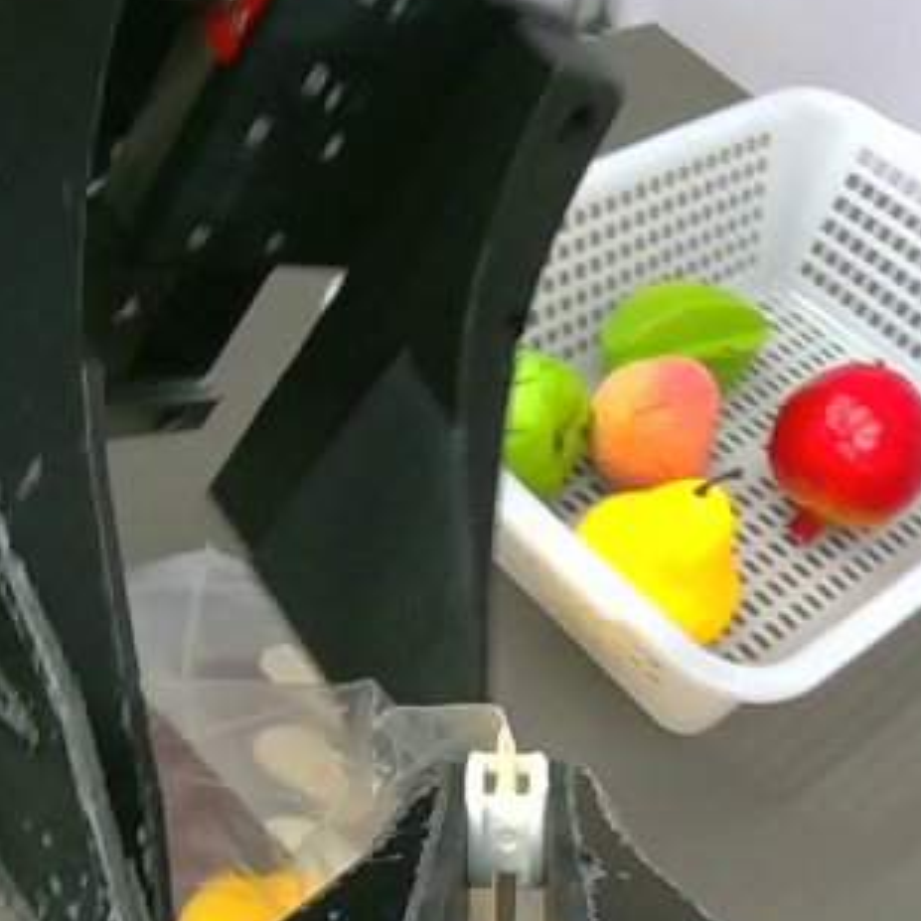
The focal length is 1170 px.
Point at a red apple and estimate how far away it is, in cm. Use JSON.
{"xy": [850, 436], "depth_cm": 52.9}
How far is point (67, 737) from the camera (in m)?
0.127
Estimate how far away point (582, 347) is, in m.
0.610
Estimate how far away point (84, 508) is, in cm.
12.3
